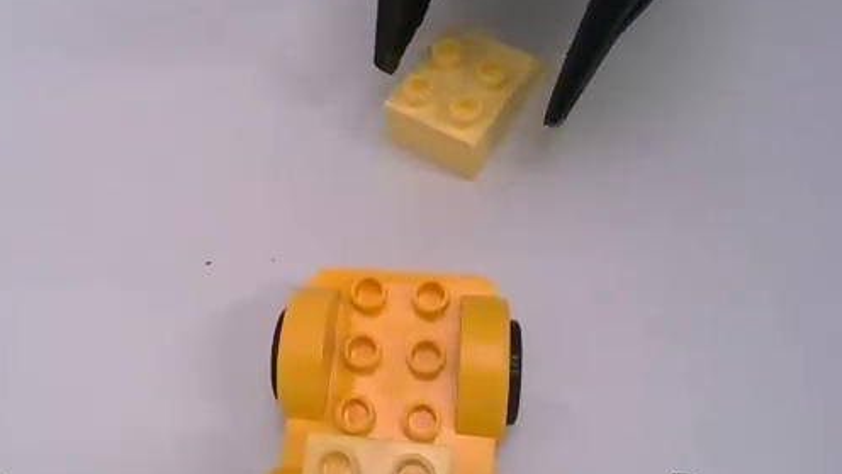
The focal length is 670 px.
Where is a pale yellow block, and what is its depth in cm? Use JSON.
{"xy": [452, 109], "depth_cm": 19.2}
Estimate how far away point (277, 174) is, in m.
0.221
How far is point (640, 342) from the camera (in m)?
0.179
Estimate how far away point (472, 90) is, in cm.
19.9
